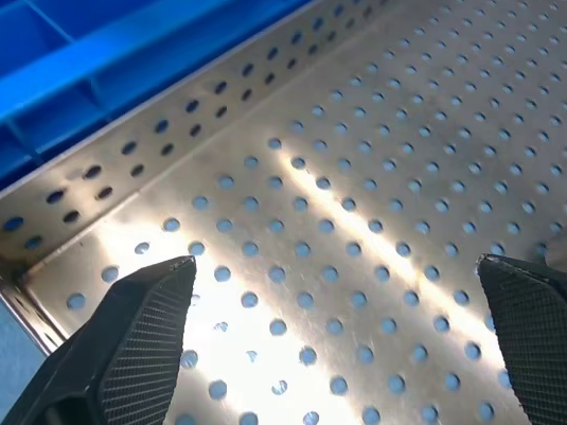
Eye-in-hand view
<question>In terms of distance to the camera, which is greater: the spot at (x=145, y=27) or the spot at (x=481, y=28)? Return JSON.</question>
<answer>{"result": "spot at (x=481, y=28)"}</answer>
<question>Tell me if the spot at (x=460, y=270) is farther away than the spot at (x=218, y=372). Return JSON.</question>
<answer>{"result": true}</answer>
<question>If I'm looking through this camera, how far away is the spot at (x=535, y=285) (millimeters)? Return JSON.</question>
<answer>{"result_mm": 78}</answer>
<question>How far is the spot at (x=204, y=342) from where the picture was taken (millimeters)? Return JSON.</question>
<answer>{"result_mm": 166}</answer>
